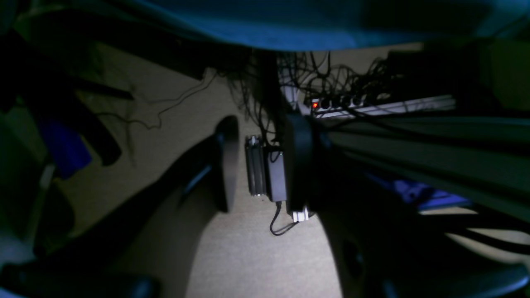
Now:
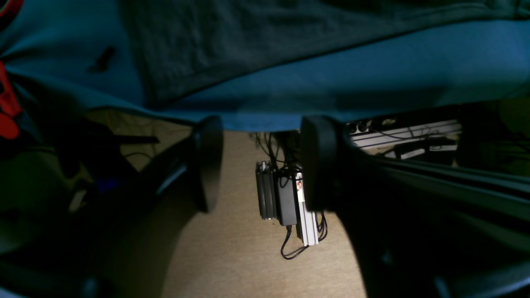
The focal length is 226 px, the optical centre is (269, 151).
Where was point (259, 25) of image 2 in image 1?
out of view
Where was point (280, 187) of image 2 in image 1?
[271, 162]
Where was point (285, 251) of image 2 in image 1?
[275, 228]
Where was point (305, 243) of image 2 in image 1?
[295, 219]
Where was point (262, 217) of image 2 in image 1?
[251, 194]
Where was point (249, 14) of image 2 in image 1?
out of view
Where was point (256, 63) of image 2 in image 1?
out of view
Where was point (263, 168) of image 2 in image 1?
[253, 142]
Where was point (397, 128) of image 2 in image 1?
[392, 102]
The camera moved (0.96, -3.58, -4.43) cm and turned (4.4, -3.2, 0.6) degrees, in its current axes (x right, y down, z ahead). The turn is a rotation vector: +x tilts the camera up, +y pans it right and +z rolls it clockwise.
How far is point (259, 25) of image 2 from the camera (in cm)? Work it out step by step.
In image 1: out of view, so can't triangulate
Depth ≈ 17.5 cm
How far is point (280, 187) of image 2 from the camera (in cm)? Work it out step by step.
In image 1: (271, 162)
Lens distortion: small
With the camera's turn undone = (271, 162) rotated by (-4.4, 3.2, -0.6) degrees = (284, 179)
Shift in y = 179 − 187 = -8 px, too small to triangulate
Depth ≈ 90.2 cm
